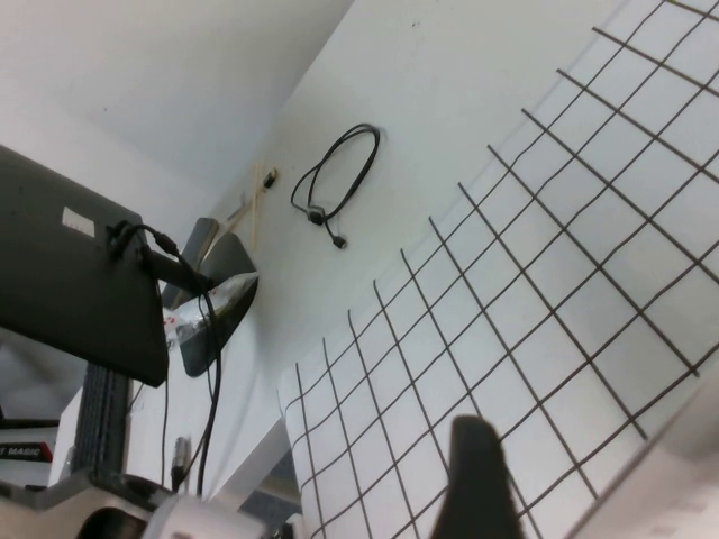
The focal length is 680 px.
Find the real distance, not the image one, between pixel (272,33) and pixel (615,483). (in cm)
87.3 cm
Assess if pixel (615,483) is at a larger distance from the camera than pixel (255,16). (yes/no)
no
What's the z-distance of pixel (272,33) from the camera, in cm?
103.2 cm
